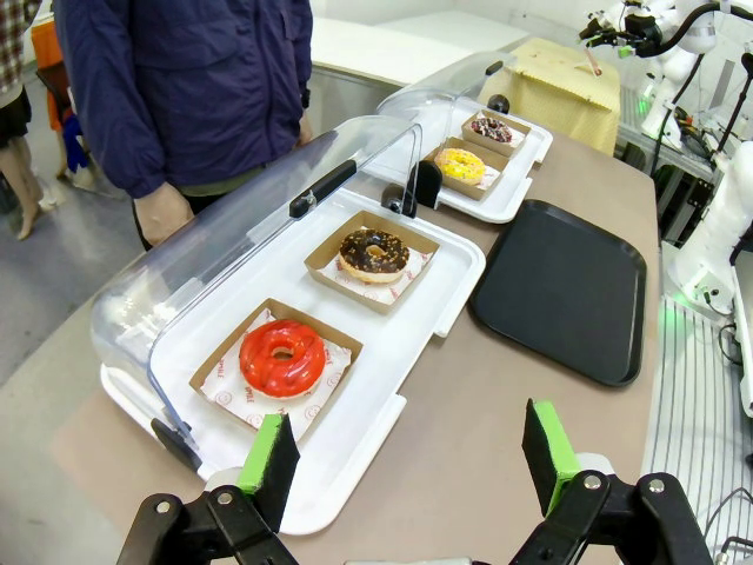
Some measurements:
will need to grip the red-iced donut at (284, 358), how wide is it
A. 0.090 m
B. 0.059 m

A

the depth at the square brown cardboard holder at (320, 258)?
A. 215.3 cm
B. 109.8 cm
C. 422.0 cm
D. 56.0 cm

D

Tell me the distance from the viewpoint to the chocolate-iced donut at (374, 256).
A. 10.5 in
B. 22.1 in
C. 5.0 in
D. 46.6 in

B

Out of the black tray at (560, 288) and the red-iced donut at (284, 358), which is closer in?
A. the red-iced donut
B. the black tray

A

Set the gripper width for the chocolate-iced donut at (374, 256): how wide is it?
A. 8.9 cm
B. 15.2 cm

A

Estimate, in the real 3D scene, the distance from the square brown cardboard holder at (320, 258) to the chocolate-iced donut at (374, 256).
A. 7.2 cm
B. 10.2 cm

A

